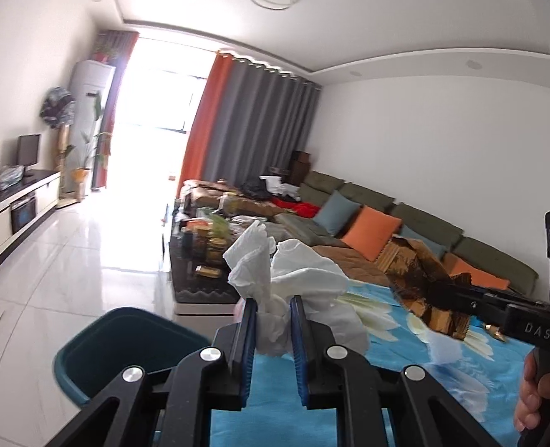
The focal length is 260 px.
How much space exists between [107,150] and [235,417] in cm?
378.6

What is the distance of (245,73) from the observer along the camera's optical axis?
343.9cm

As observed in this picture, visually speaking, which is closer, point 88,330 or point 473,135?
point 88,330

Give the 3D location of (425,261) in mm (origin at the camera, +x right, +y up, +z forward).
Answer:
(122, -29, 180)

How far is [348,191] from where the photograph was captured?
273.3 centimetres

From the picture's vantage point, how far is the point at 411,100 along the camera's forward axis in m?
2.35

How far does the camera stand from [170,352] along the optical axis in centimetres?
36.4

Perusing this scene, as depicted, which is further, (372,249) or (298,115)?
(298,115)

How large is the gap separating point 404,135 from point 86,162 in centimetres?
382.9

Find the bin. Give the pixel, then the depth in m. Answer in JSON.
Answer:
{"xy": [119, 345], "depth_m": 0.333}

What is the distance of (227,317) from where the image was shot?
3.060ft

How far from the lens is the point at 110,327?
1.047ft

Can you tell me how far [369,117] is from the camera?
2.94m

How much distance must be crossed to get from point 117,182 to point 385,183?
370.9 cm

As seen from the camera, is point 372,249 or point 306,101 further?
point 306,101

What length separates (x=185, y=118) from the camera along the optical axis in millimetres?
3524

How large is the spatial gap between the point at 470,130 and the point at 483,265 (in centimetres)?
124.3

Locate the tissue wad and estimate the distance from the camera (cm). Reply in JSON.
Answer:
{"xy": [290, 278], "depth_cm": 12.5}

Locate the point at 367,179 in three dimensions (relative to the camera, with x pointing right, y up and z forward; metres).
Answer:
(1.075, 0.522, 2.847)
